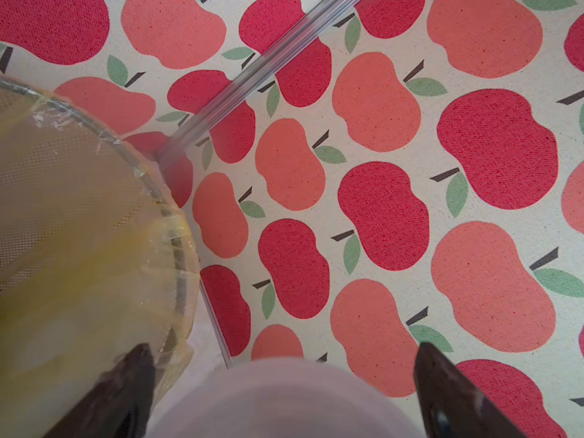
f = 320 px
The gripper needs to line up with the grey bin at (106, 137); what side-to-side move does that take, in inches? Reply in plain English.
The left/right displacement of the grey bin at (106, 137) relative to the tool tip is 6.1 inches to the left.
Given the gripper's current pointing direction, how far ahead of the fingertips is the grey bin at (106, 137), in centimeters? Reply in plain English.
In the pointing direction, the distance still to close between the jaws and the grey bin at (106, 137) is 20.1 centimeters.
